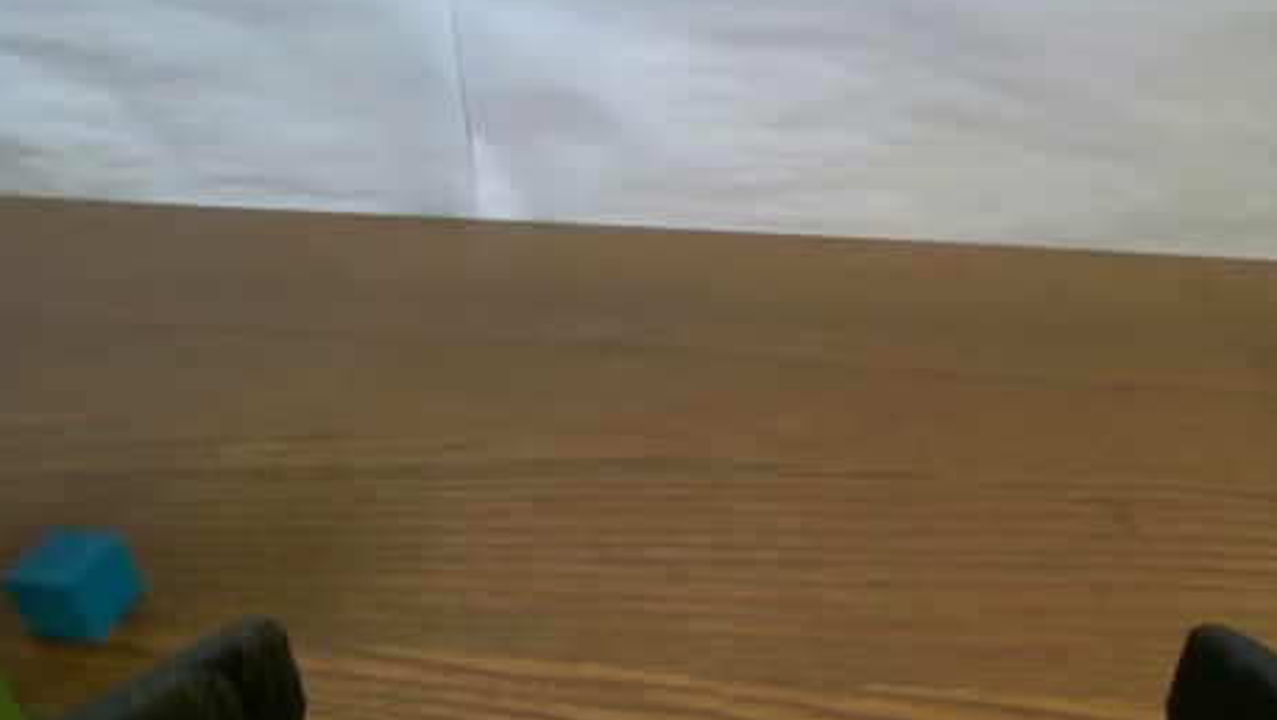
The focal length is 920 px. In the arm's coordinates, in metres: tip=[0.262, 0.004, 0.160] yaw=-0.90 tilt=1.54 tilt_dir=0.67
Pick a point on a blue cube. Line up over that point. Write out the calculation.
Blue cube: at (76, 584)
Where the gripper would land: below the picture
Gap right in the picture ≈ -0.224 m
Gap up in the picture ≈ 0.160 m
Picture right, in the arm's axes = (cos(yaw), sin(yaw)) = (cos(-0.90), sin(-0.90)) = (0.622, -0.783)
Picture up, in the arm's axes = (-sin(yaw), cos(yaw)) = (0.783, 0.622)
Move = gap right * picture right + gap up * picture up = -0.224 * (0.622, -0.783) + 0.160 * (0.783, 0.622) = (-0.014, 0.275) m
Target = tip + move = (0.262, 0.004) + (-0.014, 0.275) = (0.248, 0.279) m
Length of the move = sqrt((-0.014)^2 + 0.275^2) = 0.275 m
Lined up before moving (within 0.02 m)? 0.275 >= 0.02, so no
